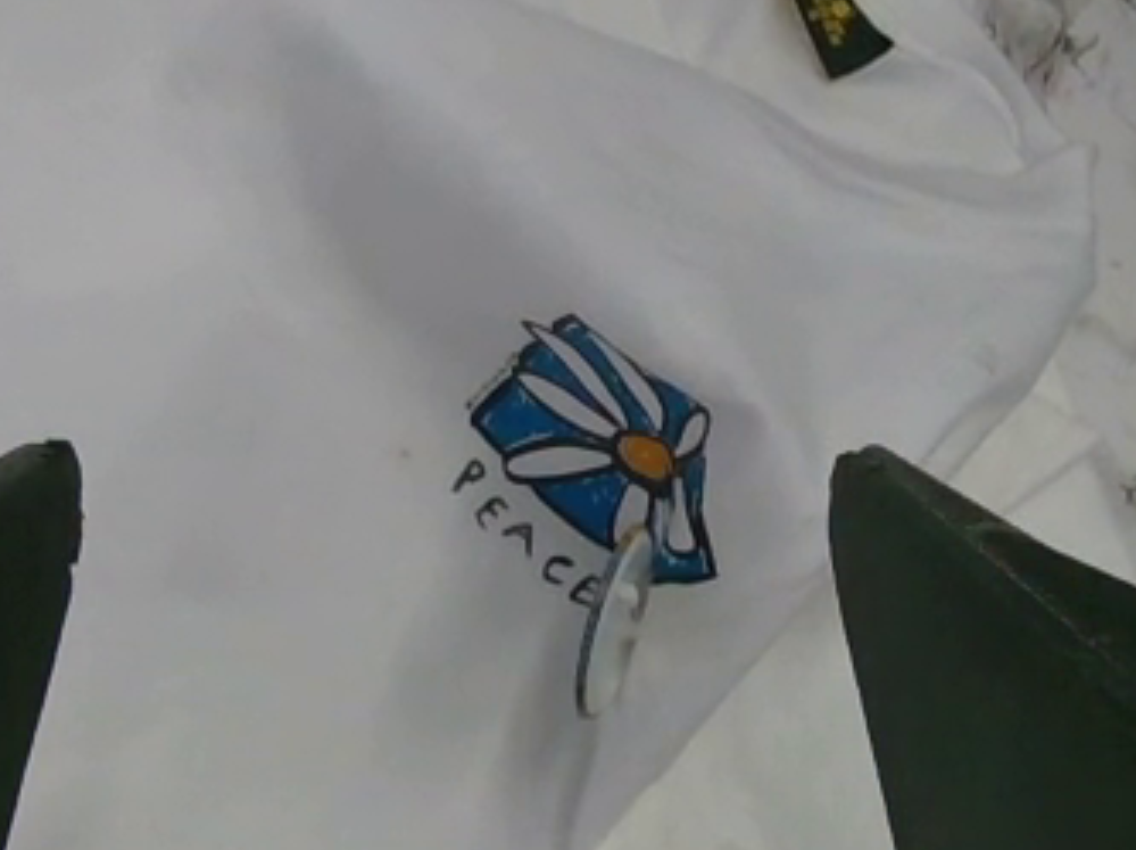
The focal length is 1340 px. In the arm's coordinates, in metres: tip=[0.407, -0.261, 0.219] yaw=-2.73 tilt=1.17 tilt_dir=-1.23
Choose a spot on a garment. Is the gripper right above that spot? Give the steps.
Garment: at (206, 39)
Going straight down, the gripper lands at: (354, 607)
Offset right in the image ~ -0.044 m
Offset up in the image ~ 0.144 m
Image right, in the arm's axes = (cos(yaw), sin(yaw)) = (cos(-2.73), sin(-2.73)) = (-0.916, -0.400)
Image up, in the arm's axes = (-sin(yaw), cos(yaw)) = (0.400, -0.916)
Move = offset right * image right + offset up * image up = -0.044 * (-0.916, -0.400) + 0.144 * (0.400, -0.916) = (0.098, -0.114) m
Goal = tip + move = (0.407, -0.261) + (0.098, -0.114) = (0.505, -0.375) m
Distance to move = sqrt(0.098**2 + (-0.114)**2) = 0.150 m
Lined up (within 0.02 m)? 0.150 >= 0.02, so no
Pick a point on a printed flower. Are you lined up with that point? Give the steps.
Printed flower: at (608, 445)
Going straight down, the gripper lands at: (354, 607)
Offset right in the image ~ 0.059 m
Offset up in the image ~ 0.038 m
Image right, in the arm's axes = (cos(yaw), sin(yaw)) = (cos(-2.73), sin(-2.73)) = (-0.916, -0.400)
Image up, in the arm's axes = (-sin(yaw), cos(yaw)) = (0.400, -0.916)
Move = offset right * image right + offset up * image up = 0.059 * (-0.916, -0.400) + 0.038 * (0.400, -0.916) = (-0.039, -0.058) m
Goal = tip + move = (0.407, -0.261) + (-0.039, -0.058) = (0.368, -0.319) m
Distance to move = sqrt((-0.039)**2 + (-0.058)**2) = 0.070 m
Lined up (within 0.02 m)? 0.070 >= 0.02, so no
